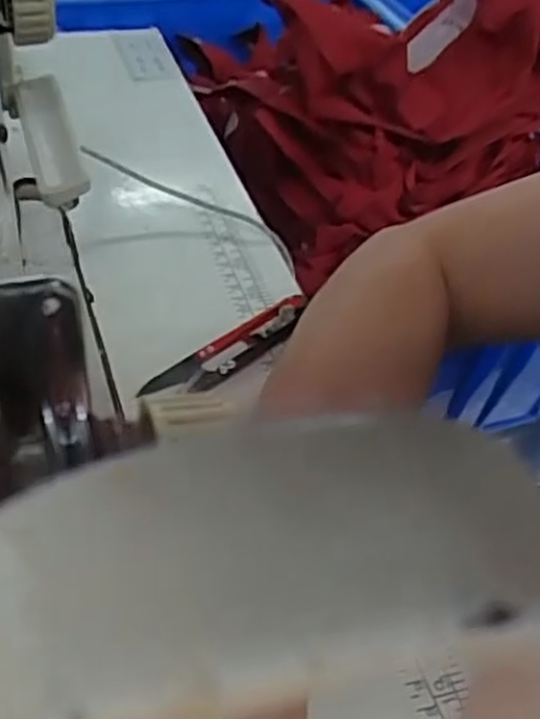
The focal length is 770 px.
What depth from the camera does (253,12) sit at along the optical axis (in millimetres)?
941

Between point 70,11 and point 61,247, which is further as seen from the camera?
point 70,11

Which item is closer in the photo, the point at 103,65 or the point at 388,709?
the point at 388,709

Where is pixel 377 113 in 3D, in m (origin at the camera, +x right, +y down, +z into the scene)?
(0.074, -0.174, 0.580)

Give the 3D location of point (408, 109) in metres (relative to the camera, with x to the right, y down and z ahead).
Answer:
(0.099, -0.181, 0.596)

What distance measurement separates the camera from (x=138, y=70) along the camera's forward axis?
1.920 feet

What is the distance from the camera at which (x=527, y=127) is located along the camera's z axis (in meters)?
0.642

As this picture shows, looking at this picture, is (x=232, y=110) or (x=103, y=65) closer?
(x=103, y=65)

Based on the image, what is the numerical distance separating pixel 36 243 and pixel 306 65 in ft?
0.860

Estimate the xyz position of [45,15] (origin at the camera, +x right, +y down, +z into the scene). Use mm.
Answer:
(-99, -149, 344)

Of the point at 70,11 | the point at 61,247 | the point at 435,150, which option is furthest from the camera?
the point at 70,11

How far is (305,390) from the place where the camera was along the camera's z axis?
0.304 metres

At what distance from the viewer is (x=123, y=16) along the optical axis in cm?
87.2

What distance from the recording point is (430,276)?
0.340m

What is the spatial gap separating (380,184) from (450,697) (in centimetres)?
37.7

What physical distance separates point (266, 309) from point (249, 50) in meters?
0.586

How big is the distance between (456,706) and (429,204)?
416mm

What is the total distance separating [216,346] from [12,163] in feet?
0.590

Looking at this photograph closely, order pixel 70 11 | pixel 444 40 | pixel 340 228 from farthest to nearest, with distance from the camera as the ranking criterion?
1. pixel 70 11
2. pixel 444 40
3. pixel 340 228

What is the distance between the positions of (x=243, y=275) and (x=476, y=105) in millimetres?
269

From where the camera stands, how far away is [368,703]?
266mm

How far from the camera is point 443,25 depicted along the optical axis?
2.197 ft

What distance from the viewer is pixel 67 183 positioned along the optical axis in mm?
347
